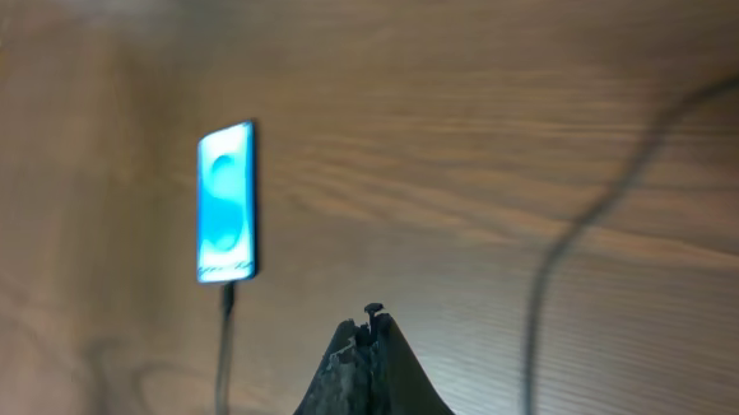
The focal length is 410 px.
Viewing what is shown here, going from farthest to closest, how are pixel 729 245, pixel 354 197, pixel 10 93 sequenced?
pixel 10 93 → pixel 354 197 → pixel 729 245

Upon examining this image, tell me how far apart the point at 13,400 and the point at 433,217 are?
25.43 inches

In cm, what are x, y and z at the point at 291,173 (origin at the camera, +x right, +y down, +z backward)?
(-7.4, -3.2, -38.6)

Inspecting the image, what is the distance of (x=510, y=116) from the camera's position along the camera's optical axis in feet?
0.996

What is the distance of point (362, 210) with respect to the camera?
347 millimetres

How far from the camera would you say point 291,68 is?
1.322ft

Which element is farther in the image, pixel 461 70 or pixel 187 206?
pixel 187 206

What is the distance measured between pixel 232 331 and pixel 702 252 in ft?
1.207

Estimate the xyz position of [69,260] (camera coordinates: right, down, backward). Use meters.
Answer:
(-0.403, 0.071, -0.536)

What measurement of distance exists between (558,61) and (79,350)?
60.6 cm

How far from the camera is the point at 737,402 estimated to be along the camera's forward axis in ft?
0.757

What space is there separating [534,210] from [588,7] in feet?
0.482

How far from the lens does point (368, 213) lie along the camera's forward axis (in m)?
0.344

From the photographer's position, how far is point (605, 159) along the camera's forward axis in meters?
0.273

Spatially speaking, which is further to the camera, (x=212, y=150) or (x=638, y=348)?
(x=212, y=150)

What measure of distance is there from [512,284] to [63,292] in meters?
0.566

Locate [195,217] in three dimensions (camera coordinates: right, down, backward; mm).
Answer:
(-187, 10, -436)

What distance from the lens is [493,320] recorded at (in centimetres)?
29.0

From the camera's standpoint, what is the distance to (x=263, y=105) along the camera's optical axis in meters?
0.413

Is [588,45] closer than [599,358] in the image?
No

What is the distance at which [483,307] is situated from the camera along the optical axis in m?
0.294

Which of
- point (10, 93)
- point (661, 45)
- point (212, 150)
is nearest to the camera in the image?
point (661, 45)

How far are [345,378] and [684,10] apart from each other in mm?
319
